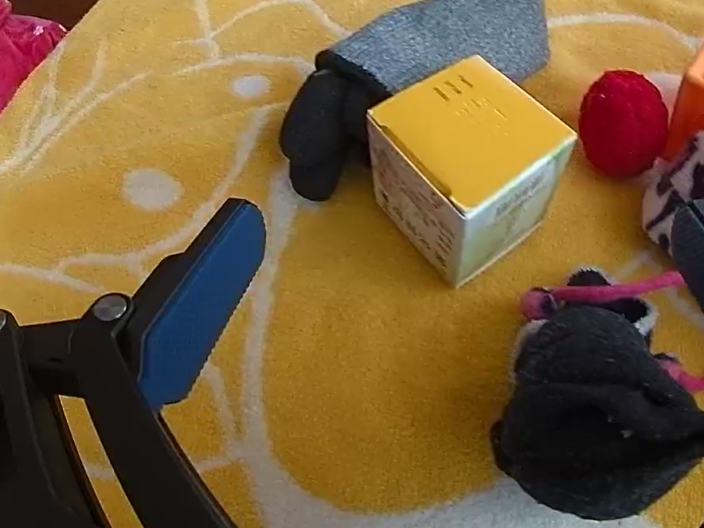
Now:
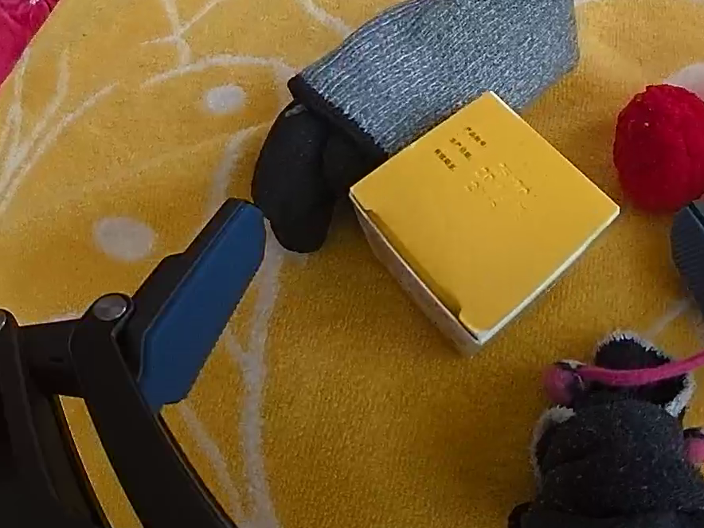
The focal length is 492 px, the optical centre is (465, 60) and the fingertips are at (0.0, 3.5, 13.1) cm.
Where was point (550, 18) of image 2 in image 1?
[526, 17]
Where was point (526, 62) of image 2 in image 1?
[505, 49]
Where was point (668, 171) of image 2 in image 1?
[621, 133]
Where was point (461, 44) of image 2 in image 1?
[455, 29]
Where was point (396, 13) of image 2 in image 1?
[403, 9]
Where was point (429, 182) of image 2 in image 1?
[429, 108]
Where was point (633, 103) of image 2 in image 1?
[593, 84]
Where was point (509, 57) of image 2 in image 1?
[492, 43]
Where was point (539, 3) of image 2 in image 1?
[516, 4]
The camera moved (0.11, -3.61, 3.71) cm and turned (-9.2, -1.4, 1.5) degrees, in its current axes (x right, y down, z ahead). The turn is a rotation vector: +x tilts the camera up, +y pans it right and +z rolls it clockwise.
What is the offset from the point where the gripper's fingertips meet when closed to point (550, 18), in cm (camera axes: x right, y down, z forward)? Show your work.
Same point in image 1: (526, 17)
Lens distortion: small
Corrected for the turn = (526, 17) rotated by (9.2, 1.4, -1.5) degrees = (538, -67)
Disparity in y = -67 - 18 = -85 px
Pixels from centre = -67 - 60 = -127 px
Depth = (focal length * move down - pixels from centre * move ahead) / disparity = (492 * (-3.61) - (-127) * 3.71) / (-85) = (-1776.12 - (-471.17)) / (-85) = -1304.95 / (-85) = 15.4 cm
Right of the camera = (x - centre x) * depth / focal length = (550 - 465) * 15.4 / 492 = 2.7 cm
Down from the camera = (y - centre y) * depth / focal length = (18 - 60) * 15.4 / 492 = -1.3 cm
Offset = (right, down, depth) - fingertips = (2.7, -1.3, 15.4) - (0.0, 3.5, 13.1) = (2.7, -4.8, 2.3) cm
If I closed now, would that point be between the fingertips? no
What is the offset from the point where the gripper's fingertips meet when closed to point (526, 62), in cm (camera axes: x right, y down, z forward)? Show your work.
Same point in image 1: (505, 49)
Lens distortion: small
Corrected for the turn = (505, 49) rotated by (9.2, 1.4, -1.5) degrees = (517, -32)
Disparity in y = -32 - 62 = -94 px
Pixels from centre = -32 - 60 = -92 px
Depth = (focal length * move down - pixels from centre * move ahead) / disparity = (492 * (-3.61) - (-92) * 3.71) / (-94) = (-1776.12 - (-341.32)) / (-94) = -1434.8 / (-94) = 15.3 cm
Right of the camera = (x - centre x) * depth / focal length = (526 - 465) * 15.3 / 492 = 1.9 cm
Down from the camera = (y - centre y) * depth / focal length = (62 - 60) * 15.3 / 492 = 0.1 cm
Offset = (right, down, depth) - fingertips = (1.9, 0.1, 15.3) - (0.0, 3.5, 13.1) = (1.9, -3.4, 2.2) cm
If I closed now, would that point be between the fingertips? no
